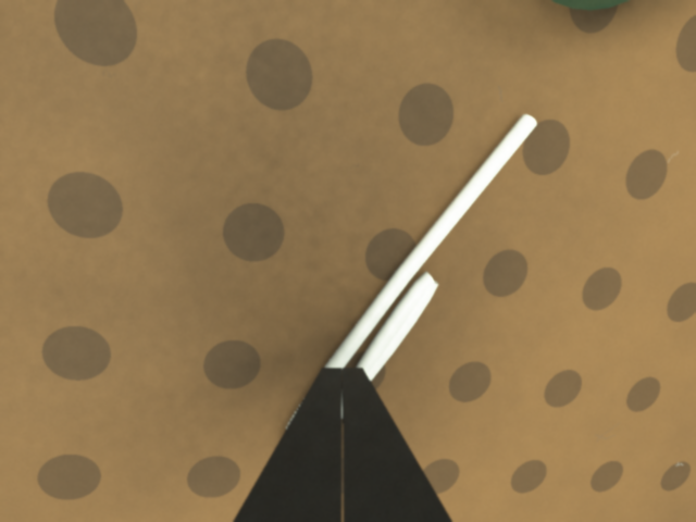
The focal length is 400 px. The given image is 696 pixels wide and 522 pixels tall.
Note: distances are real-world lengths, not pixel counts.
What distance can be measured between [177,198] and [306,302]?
5.8 centimetres

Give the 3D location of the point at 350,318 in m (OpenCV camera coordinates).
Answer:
(0.001, 0.023, 0.160)

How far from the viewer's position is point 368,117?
0.14 m

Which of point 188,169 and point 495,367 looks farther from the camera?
point 495,367

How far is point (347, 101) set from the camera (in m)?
0.14

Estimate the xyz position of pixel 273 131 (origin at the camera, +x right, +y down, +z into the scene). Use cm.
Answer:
(-2.5, -4.3, 13.4)

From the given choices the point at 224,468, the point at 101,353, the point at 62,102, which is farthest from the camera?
the point at 224,468

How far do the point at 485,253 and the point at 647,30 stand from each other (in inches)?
4.06

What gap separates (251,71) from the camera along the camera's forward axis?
127mm

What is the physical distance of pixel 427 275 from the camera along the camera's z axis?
15.7 centimetres

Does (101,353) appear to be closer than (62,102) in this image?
No

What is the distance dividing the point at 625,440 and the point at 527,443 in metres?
0.06

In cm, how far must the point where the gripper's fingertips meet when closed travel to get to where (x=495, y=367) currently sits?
9.2

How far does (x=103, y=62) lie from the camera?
11.8 centimetres

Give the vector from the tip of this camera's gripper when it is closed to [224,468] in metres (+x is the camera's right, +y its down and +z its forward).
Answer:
(-0.049, 0.050, 0.042)

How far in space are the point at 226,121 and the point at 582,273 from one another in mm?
160

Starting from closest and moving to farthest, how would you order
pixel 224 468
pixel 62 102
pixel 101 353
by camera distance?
pixel 62 102 → pixel 101 353 → pixel 224 468

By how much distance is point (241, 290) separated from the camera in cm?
14.7

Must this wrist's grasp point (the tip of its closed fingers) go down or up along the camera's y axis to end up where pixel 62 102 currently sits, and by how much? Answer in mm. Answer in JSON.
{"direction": "up", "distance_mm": 82}

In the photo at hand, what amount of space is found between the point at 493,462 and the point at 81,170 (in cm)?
21.5

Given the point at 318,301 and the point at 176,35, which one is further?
the point at 318,301

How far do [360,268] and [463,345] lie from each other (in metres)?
0.06

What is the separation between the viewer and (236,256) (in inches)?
5.63

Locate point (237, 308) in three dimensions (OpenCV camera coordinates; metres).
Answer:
(-0.041, 0.017, 0.149)

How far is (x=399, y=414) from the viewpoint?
0.589 ft

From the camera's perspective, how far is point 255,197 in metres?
0.14

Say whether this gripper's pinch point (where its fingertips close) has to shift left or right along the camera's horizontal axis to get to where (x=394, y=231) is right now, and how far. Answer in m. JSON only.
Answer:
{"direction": "right", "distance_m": 0.019}
